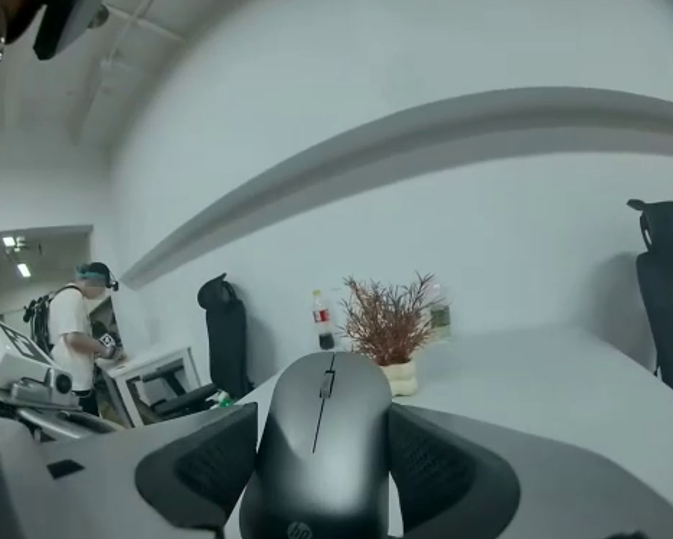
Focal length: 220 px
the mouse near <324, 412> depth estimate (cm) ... 8.2
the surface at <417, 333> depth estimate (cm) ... 41.1
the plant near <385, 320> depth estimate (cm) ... 41.4
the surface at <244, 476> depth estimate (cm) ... 6.0
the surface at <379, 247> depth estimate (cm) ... 79.2
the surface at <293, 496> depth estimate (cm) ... 5.5
